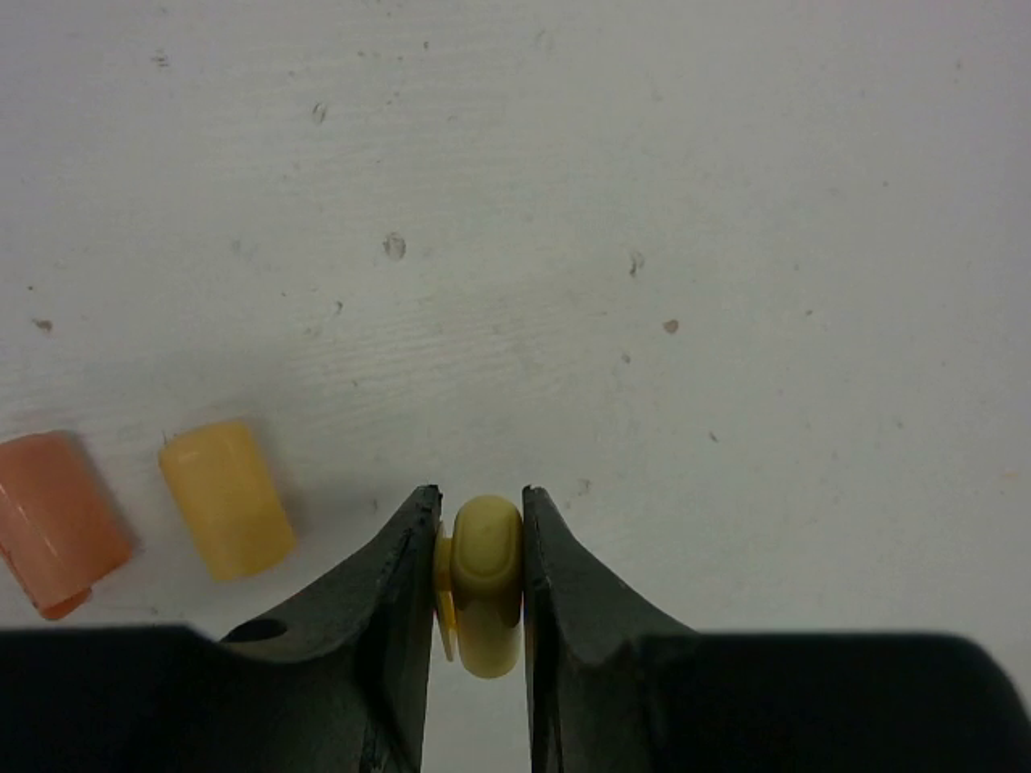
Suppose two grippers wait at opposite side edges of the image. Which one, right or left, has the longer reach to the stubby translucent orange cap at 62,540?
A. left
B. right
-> B. right
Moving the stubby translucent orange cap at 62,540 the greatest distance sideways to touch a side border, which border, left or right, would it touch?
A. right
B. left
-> A. right
